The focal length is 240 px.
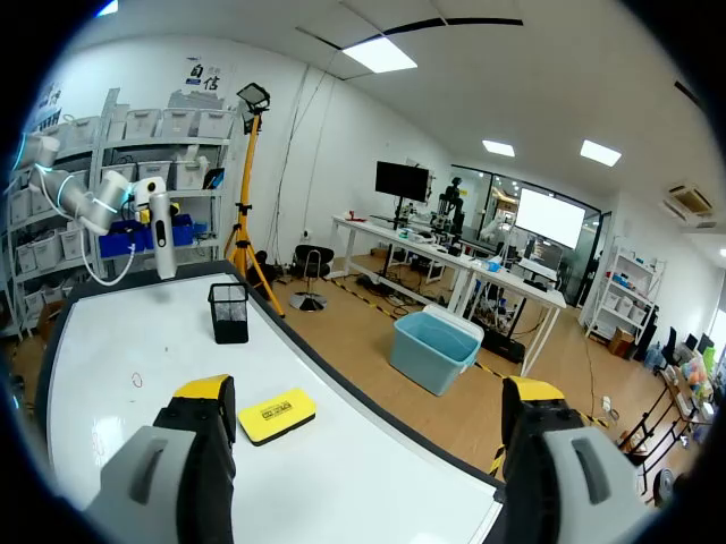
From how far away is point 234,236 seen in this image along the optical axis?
2.158m

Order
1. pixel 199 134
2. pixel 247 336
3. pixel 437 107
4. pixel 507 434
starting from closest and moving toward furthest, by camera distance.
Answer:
pixel 507 434 < pixel 247 336 < pixel 199 134 < pixel 437 107

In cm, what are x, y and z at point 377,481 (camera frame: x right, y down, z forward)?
(1.0, 25.7, 22.0)

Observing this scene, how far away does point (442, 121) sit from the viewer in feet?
11.084

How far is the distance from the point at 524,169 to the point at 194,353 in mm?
6086

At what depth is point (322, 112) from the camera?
8.068 ft

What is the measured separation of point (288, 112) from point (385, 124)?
5.688 feet

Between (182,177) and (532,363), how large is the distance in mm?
2949

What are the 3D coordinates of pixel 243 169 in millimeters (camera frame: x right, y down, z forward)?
(-1300, -1118, 2047)

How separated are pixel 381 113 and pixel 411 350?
11.500ft

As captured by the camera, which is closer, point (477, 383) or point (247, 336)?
point (247, 336)

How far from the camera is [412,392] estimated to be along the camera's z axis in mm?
1380

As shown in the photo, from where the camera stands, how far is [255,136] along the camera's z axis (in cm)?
144.3

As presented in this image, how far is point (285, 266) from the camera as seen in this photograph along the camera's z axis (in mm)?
2851

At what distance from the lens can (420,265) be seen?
3.952 m

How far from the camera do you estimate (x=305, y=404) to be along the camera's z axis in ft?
0.968

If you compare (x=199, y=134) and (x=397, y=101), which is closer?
(x=199, y=134)
